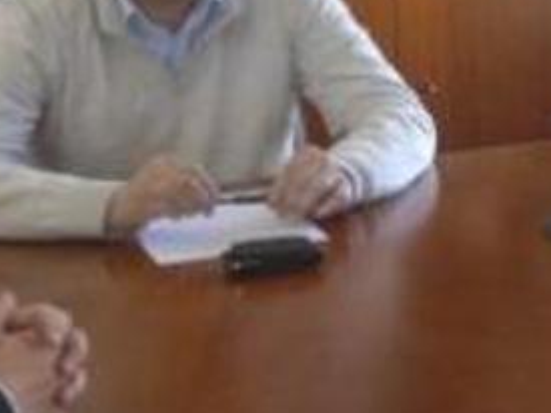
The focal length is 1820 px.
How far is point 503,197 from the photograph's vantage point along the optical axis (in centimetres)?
218

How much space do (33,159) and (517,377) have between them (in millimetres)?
1015

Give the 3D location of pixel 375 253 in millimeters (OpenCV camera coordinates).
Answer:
(110, 52, 2002)

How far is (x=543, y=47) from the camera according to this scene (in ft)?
12.4

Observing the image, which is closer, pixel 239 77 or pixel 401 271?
pixel 401 271

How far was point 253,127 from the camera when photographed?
8.35 ft

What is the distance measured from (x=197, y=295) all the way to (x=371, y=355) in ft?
0.92

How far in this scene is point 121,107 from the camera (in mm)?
2467

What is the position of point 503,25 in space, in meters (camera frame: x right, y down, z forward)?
(0.47, -0.38, 3.75)

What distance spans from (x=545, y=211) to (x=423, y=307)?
0.35 m

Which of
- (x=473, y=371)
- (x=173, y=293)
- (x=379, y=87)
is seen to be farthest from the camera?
(x=379, y=87)

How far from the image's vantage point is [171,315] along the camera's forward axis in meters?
1.84

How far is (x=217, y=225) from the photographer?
2.13 meters

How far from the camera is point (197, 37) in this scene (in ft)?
8.23

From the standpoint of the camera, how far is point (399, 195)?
7.32ft

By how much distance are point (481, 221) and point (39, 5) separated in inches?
27.8

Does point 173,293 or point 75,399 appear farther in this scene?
point 173,293

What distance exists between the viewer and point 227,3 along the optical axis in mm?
2514

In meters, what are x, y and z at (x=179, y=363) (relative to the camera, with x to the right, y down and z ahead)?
(-0.09, 0.14, 1.70)

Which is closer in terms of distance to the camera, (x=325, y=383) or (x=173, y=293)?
(x=325, y=383)

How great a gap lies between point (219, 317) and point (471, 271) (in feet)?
0.90

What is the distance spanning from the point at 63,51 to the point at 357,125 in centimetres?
40

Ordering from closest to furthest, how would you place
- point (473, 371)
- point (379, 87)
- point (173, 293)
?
1. point (473, 371)
2. point (173, 293)
3. point (379, 87)
